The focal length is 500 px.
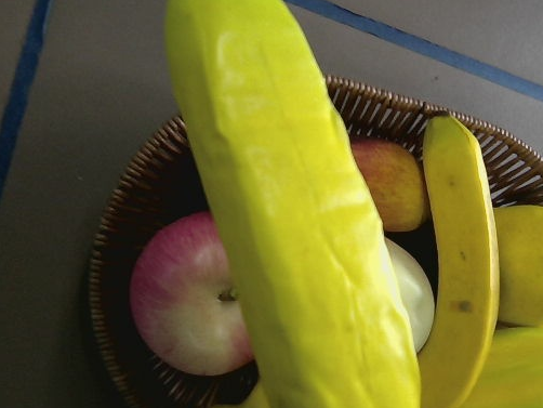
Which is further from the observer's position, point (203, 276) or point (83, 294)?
point (83, 294)

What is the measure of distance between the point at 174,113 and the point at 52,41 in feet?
0.268

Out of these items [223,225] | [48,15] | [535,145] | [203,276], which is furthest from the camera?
[535,145]

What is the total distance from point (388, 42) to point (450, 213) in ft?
0.487

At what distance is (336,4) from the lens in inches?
13.06

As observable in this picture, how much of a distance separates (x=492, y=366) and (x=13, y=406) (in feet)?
0.924

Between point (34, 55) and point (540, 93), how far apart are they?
0.343 metres

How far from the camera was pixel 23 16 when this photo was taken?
30.2 cm

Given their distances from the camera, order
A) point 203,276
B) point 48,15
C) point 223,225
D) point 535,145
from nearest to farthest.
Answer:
point 223,225 → point 203,276 → point 48,15 → point 535,145

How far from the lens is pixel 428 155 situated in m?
0.252

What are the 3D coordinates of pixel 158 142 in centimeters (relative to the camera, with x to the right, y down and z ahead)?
(-5.9, -3.2, 26.3)

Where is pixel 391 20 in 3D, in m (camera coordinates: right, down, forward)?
(0.082, -0.126, 0.339)

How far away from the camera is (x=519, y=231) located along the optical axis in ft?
0.880

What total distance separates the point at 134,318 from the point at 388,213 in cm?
13.8

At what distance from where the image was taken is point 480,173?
242mm

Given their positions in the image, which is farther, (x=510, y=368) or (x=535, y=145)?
(x=535, y=145)

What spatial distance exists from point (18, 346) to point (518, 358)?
0.948 ft

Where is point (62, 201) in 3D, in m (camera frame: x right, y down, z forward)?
(-0.127, -0.001, 0.311)

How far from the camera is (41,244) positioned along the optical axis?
310 mm

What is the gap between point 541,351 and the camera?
0.855 ft

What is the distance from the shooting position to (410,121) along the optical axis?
0.896 feet

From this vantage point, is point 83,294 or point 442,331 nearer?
point 442,331

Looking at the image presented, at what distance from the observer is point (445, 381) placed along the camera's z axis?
0.244m
